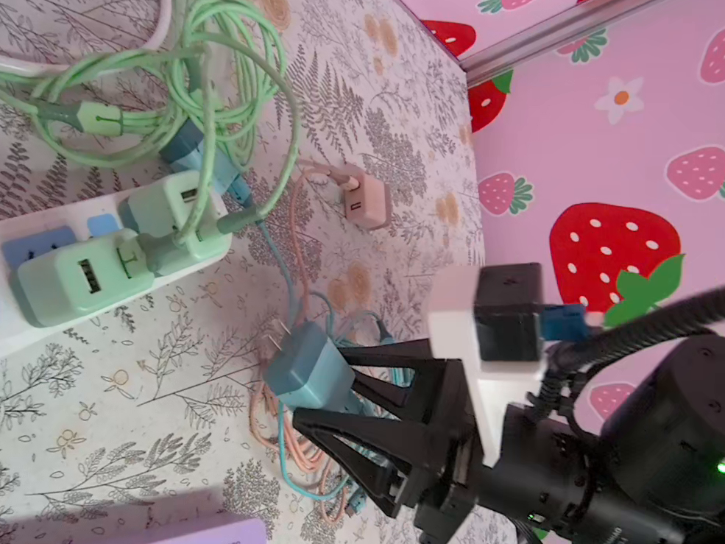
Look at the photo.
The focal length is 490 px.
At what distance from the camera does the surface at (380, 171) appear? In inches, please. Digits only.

21

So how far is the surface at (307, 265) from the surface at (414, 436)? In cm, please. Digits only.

19

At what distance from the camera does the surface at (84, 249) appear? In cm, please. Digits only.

19

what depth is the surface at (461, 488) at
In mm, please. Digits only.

242

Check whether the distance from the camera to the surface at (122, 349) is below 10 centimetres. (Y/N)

N

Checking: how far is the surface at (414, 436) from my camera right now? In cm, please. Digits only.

26

